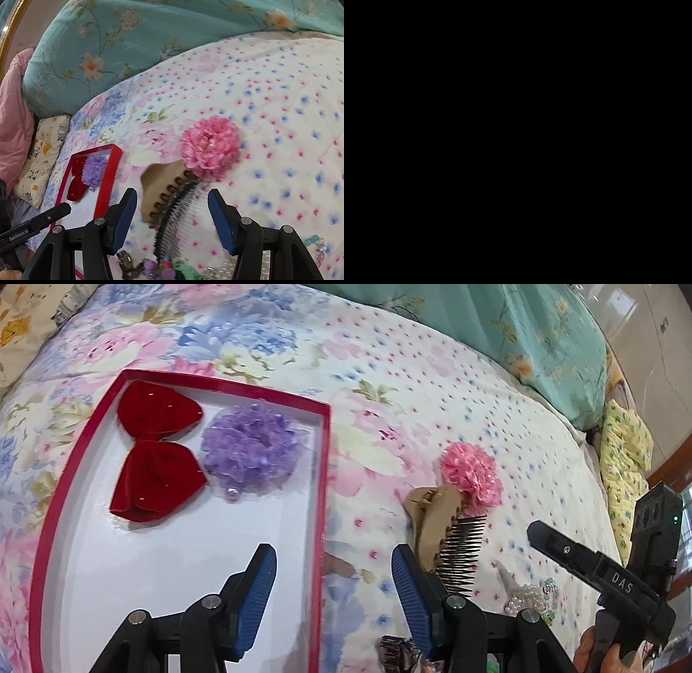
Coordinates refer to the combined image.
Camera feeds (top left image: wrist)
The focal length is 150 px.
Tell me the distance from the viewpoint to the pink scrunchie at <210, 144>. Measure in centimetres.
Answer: 18.9 centimetres, roughly.
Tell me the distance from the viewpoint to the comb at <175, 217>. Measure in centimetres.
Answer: 18.8 centimetres, roughly.
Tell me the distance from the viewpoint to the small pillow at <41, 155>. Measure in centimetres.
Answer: 52.3 centimetres, roughly.
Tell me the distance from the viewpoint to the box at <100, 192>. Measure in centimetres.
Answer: 24.3 centimetres, roughly.
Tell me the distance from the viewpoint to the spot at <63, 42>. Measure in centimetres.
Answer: 31.8 centimetres, roughly.
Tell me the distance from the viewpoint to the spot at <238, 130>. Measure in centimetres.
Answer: 21.2 centimetres, roughly.
